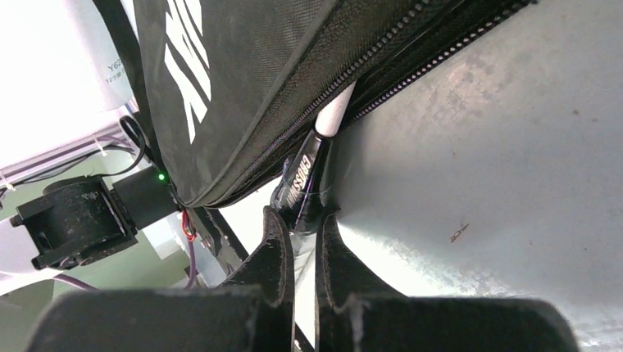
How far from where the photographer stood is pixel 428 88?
0.276 ft

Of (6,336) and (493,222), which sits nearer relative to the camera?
(493,222)

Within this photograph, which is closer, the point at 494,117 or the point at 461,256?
the point at 494,117

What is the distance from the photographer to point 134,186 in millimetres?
394

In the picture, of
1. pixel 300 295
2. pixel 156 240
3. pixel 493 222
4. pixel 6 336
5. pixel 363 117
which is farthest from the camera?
pixel 156 240

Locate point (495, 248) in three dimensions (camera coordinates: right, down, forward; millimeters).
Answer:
(47, 19, 90)

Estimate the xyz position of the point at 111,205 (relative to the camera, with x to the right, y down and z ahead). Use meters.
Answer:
(-0.215, 0.032, 0.375)

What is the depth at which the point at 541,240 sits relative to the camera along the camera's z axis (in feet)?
0.257

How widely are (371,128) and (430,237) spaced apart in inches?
1.51

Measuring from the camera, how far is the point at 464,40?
0.227 feet

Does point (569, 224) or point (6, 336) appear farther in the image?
point (6, 336)

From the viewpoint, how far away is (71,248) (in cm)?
34.1

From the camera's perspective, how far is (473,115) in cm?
7.8

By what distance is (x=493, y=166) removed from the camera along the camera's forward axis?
0.080 m

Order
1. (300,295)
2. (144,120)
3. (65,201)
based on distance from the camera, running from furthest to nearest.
(144,120) → (65,201) → (300,295)

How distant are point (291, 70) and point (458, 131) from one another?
4.8 centimetres

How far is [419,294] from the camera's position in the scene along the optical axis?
0.129 m

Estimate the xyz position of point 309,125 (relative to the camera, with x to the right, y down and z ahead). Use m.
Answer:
(-0.001, -0.016, 0.112)

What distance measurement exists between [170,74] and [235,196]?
8.8 centimetres

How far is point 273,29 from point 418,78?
47mm

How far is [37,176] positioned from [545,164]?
2.649 feet

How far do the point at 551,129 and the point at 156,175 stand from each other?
1.338ft

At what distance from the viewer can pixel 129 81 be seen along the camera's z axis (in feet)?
1.119
